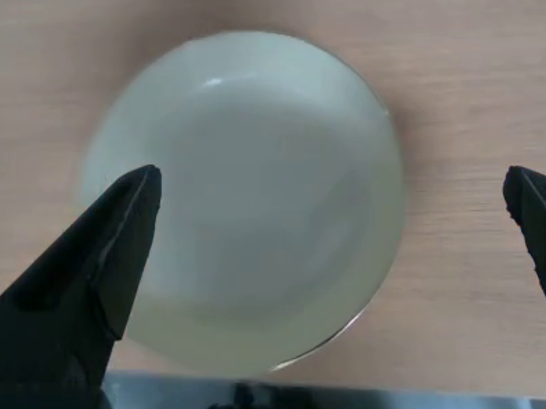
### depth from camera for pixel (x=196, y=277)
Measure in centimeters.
The estimated depth of pixel (x=196, y=277) from the camera is 21.7 cm.

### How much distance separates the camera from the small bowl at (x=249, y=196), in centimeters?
From the lens, the small bowl at (x=249, y=196) is about 22.0 cm away.

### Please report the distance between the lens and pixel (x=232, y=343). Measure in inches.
The distance between the lens and pixel (x=232, y=343) is 8.1 in.

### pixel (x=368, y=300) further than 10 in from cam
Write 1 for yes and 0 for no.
0

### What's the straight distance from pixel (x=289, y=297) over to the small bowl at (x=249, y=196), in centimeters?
The actual distance between pixel (x=289, y=297) and the small bowl at (x=249, y=196) is close to 5.2 cm.

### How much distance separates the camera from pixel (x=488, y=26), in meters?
In camera coordinates, pixel (x=488, y=26) has a depth of 0.210 m.

